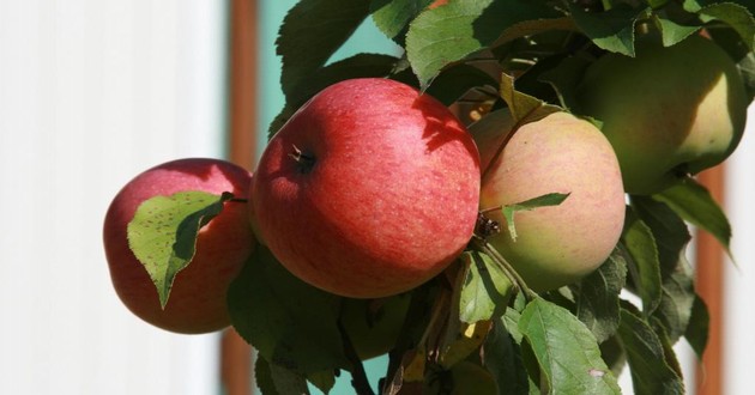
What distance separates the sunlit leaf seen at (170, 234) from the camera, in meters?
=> Estimated at 0.686 m.
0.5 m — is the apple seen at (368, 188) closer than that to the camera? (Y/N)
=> N
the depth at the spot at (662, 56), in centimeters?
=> Approximately 72.7 cm.
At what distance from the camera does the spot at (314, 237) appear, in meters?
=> Close to 0.647 m.
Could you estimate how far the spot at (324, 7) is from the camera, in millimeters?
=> I'd say 737 mm.
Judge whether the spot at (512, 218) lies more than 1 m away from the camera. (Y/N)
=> N
